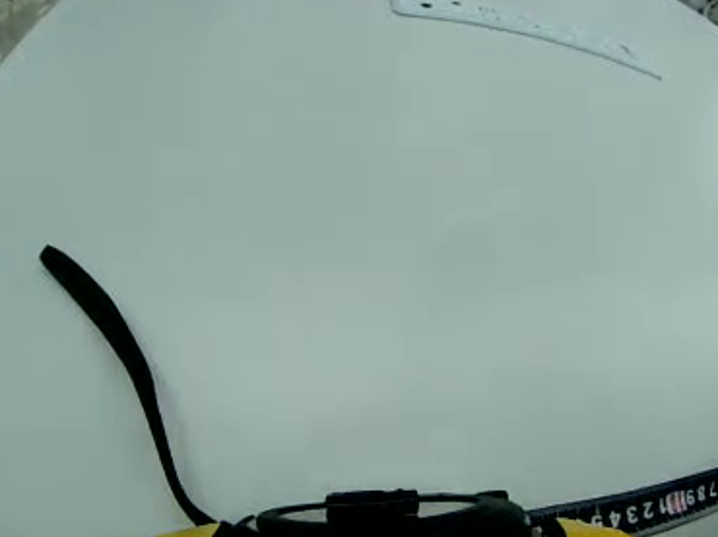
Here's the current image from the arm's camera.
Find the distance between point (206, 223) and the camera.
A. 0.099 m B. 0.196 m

B.

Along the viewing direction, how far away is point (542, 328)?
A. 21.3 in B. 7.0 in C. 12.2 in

B.

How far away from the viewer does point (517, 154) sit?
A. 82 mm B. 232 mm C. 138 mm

B.

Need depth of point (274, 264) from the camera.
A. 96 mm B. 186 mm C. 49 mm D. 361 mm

B.

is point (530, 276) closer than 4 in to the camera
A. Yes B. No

B.

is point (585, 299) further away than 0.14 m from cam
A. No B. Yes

B.

